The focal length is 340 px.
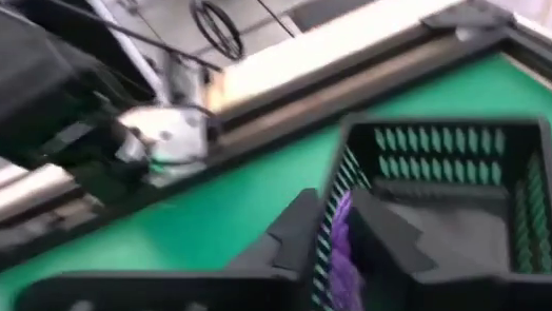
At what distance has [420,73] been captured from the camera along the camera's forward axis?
297 mm

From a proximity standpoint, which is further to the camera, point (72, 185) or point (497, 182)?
point (72, 185)

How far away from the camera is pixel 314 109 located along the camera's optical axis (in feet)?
1.009

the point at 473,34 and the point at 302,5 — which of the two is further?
the point at 302,5

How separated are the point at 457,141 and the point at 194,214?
20.8 cm

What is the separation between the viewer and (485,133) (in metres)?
0.190

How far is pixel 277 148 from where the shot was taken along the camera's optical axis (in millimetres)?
308

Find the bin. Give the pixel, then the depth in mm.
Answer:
(456, 196), 221 mm

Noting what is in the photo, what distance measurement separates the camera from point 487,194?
21.3 centimetres

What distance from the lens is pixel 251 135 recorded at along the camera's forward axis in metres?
0.312

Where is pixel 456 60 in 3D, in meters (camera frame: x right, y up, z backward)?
(0.163, 0.086, -0.296)

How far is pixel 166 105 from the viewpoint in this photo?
35.9 centimetres

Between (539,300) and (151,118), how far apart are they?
0.355m

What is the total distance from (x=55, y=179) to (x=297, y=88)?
273mm

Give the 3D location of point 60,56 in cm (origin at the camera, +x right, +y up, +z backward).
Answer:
(-13.2, 6.1, -21.8)

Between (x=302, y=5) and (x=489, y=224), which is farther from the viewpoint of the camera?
(x=302, y=5)

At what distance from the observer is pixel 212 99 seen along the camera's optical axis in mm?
367

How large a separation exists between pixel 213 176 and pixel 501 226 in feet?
0.735
